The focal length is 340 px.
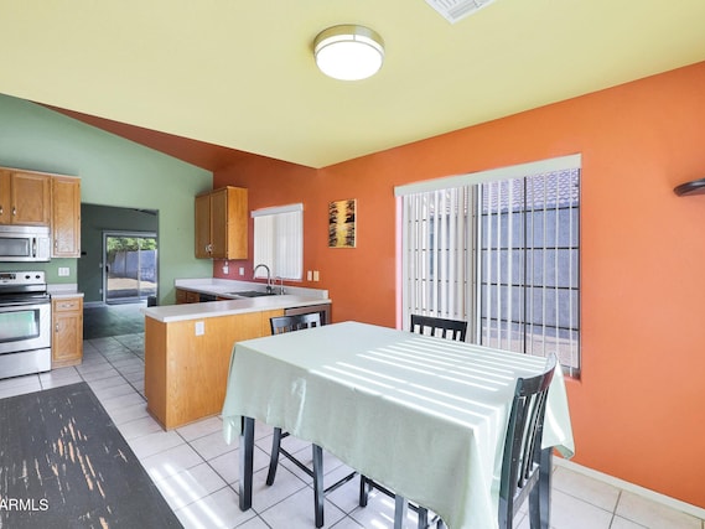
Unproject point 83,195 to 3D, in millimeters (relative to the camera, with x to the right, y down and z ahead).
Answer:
(-3663, -944, 4708)

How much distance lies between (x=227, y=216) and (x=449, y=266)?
3470mm

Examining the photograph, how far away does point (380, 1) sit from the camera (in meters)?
1.42

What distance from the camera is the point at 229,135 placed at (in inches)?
118

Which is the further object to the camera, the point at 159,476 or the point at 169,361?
the point at 169,361

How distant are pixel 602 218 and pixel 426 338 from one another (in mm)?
1347

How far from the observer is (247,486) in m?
1.85

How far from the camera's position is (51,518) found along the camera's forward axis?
2.22 feet

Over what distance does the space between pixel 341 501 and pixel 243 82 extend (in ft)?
8.32

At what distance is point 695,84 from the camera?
6.05 ft

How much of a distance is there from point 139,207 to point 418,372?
524cm

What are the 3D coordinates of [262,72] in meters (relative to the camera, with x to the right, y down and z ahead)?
(-0.52, -1.10, 1.97)

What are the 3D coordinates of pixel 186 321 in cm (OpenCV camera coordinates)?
(-133, 46, 275)

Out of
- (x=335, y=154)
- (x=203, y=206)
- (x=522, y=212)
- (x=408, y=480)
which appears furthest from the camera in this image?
(x=203, y=206)

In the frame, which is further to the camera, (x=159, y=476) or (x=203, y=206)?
(x=203, y=206)

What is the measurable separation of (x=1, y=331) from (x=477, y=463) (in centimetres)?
484

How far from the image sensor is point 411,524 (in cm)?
181

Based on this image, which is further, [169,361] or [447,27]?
[169,361]

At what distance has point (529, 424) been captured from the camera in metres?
1.25

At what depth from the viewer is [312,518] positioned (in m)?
1.82

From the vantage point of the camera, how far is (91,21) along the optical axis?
1.54 m

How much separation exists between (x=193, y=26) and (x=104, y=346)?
5056 mm

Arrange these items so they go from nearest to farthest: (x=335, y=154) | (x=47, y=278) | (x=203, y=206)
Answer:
(x=335, y=154) < (x=47, y=278) < (x=203, y=206)
